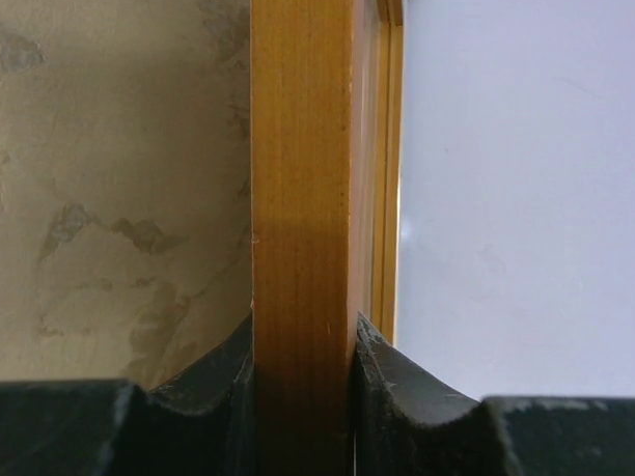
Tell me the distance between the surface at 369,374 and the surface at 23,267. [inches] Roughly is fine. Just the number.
6
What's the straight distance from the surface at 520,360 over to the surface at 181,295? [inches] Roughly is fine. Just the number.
15
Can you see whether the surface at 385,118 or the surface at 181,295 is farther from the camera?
surface at 385,118
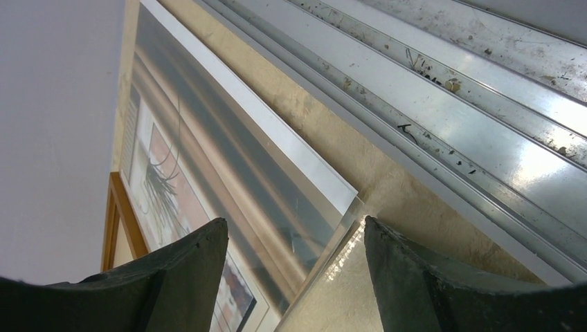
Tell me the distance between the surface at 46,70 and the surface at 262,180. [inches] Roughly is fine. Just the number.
19
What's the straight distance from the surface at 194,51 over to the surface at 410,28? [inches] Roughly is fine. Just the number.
8
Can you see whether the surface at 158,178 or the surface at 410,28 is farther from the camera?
surface at 158,178
